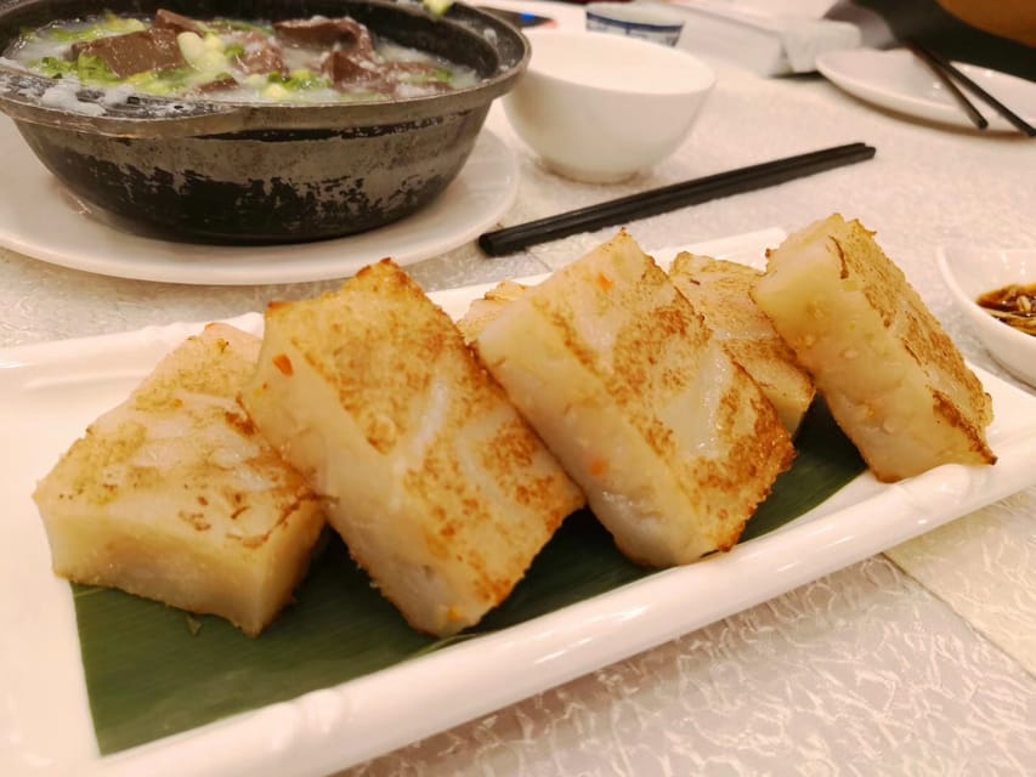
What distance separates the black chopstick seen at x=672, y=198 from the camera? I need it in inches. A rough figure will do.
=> about 22 inches
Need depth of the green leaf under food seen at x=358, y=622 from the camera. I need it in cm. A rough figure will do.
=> about 32 centimetres
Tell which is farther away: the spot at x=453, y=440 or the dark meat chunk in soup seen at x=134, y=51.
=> the dark meat chunk in soup seen at x=134, y=51
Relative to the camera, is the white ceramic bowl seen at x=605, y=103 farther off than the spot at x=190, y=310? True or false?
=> true
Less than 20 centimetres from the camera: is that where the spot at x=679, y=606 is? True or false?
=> false
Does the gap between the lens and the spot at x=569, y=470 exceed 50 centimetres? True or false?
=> false
